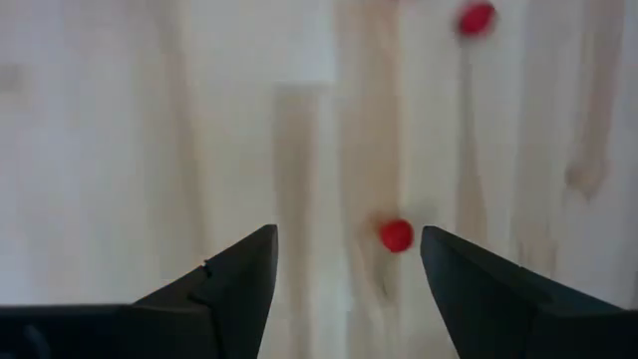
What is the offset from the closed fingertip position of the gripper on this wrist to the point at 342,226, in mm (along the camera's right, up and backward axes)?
(5, -13, -124)

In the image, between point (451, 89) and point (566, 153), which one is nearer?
point (451, 89)

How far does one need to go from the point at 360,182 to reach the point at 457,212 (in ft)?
0.263

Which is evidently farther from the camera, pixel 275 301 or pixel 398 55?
pixel 275 301

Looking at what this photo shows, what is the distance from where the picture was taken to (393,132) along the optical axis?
0.224 meters

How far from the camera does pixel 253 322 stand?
8.1 cm

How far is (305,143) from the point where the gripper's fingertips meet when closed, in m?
0.119

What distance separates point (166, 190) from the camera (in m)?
0.210

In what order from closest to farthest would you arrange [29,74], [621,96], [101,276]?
[29,74] → [101,276] → [621,96]

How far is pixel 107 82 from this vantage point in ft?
0.632

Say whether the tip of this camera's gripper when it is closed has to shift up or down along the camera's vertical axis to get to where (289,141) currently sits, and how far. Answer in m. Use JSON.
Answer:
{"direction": "up", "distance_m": 0.047}

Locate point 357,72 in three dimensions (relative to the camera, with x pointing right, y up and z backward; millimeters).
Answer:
(24, 73, -213)

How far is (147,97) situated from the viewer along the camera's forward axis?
0.648 feet

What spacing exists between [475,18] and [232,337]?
0.756 ft

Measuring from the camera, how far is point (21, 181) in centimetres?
19.7

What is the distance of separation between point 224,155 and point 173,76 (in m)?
0.056

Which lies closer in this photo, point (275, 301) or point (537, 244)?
point (275, 301)

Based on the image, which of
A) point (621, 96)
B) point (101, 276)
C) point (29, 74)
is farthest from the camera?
point (621, 96)

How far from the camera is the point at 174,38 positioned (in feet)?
0.634

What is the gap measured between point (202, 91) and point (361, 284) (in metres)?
0.176

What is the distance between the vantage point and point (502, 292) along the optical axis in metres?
0.066

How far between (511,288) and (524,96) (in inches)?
8.57

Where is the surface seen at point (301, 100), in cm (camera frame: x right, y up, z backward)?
(-1.3, 5.4, -21.1)

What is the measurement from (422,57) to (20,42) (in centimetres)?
24.2

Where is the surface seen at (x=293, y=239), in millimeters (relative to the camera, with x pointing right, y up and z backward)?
(-20, -41, -230)

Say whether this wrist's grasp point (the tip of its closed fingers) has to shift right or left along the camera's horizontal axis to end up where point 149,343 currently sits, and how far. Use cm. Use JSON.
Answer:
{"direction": "left", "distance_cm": 3.2}

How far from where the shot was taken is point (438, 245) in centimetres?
9.3
